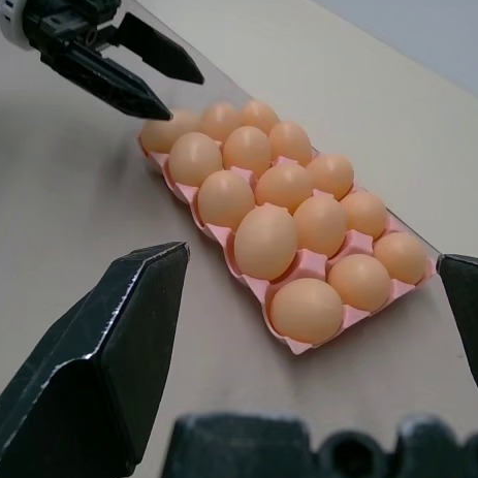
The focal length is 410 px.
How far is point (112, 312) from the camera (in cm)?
6.3
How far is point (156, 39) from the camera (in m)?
0.32
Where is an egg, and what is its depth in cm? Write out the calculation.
Pixel: (306, 308)
Edge pixels: (272, 302), (342, 318)
Size in pixels = √((342 − 272)² + (318 − 302)²) = 72 px
True size ≈ 4.4 cm
Depth = focal length × true size ÷ size in pixels = 410 × 4.4 ÷ 72 = 25.1 cm
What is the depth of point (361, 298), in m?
0.25
